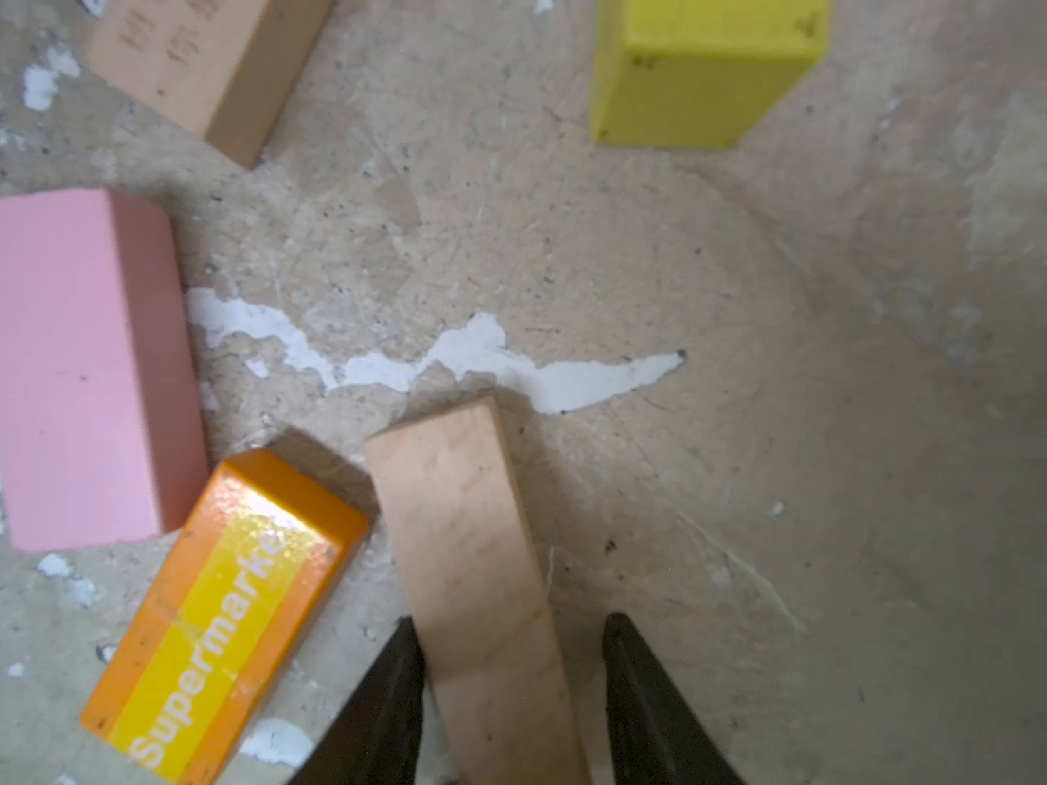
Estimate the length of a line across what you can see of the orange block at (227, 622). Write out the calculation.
Actual span ≈ 2.8 cm
Edges: (155, 579), (286, 659)
Span in pixels = √((286 - 155)² + (659 - 579)²) = 153 px
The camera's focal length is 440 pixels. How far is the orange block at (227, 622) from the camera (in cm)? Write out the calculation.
Depth = focal length × actual span / span in pixels = 440 × 2.8 / 153 = 8.1 cm
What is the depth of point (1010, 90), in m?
0.089
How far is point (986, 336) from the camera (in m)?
0.093
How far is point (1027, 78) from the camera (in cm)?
8.9
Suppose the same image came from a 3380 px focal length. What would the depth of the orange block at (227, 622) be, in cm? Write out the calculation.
Depth = focal length × actual span / span in pixels = 3380 × 2.8 / 153 = 61.9 cm
